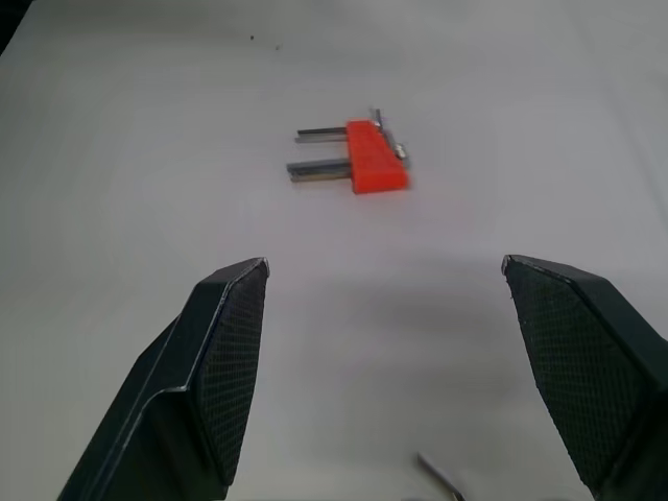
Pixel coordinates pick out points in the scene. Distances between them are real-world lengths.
| distance from the spot at pixel column 552, row 410 to the spot at pixel column 222, row 407 | 0.064m |
| distance from the spot at pixel column 662, row 350 to the spot at pixel column 259, row 331 | 0.072m |
| distance from the spot at pixel column 652, row 339 to the spot at pixel column 520, row 265 | 0.034m |
